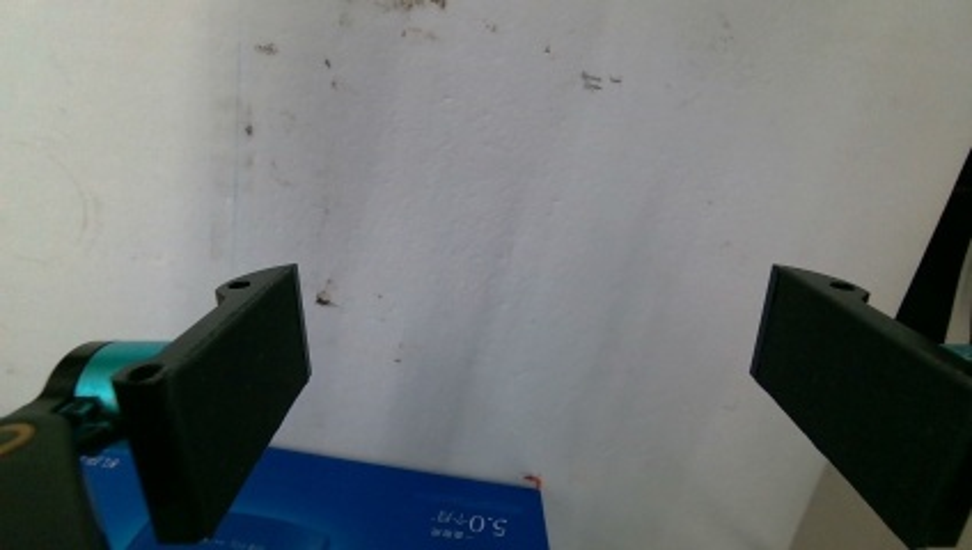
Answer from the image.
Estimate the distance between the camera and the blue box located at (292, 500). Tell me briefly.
Roughly 213 millimeters from the viewpoint.
